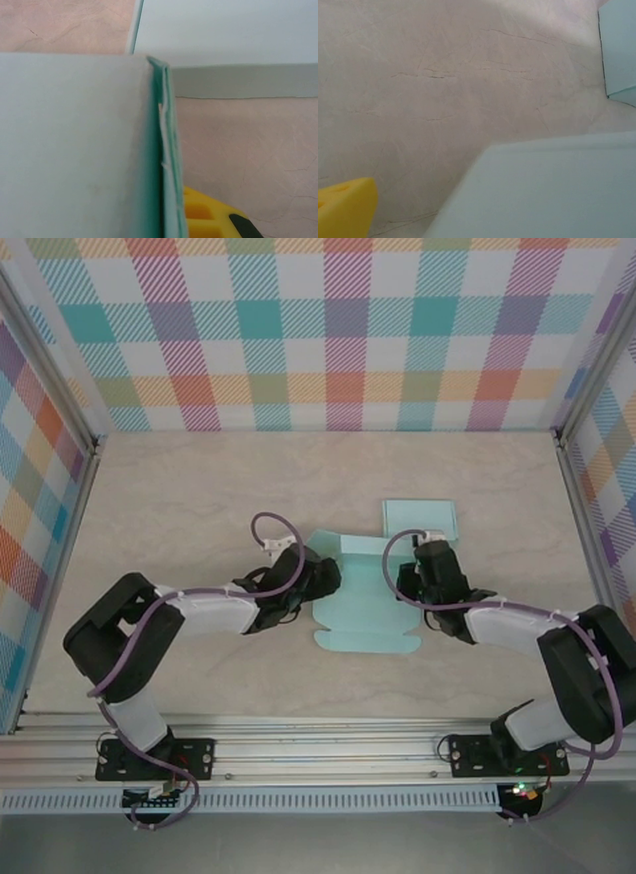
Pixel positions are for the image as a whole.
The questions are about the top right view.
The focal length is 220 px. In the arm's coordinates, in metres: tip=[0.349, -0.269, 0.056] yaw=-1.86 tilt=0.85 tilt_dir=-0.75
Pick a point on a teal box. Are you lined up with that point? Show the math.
Teal box: pixel (626, 47)
Spot straight below the gripper: (444, 184)
Error right in the image ~ 0.159 m
Error up in the image ~ 0.114 m
Image right, in the arm's axes = (cos(yaw), sin(yaw)) = (cos(-1.86), sin(-1.86)) = (-0.285, -0.958)
Image up, in the arm's axes = (-sin(yaw), cos(yaw)) = (0.958, -0.285)
Move = error right * image right + error up * image up = 0.159 * (-0.285, -0.958) + 0.114 * (0.958, -0.285) = (0.064, -0.185) m
New position = tip + move = (0.349, -0.269) + (0.064, -0.185) = (0.413, -0.454) m
Distance to move = sqrt(0.064**2 + (-0.185)**2) = 0.196 m
Lined up (within 0.02 m)? 0.196 >= 0.02, so no
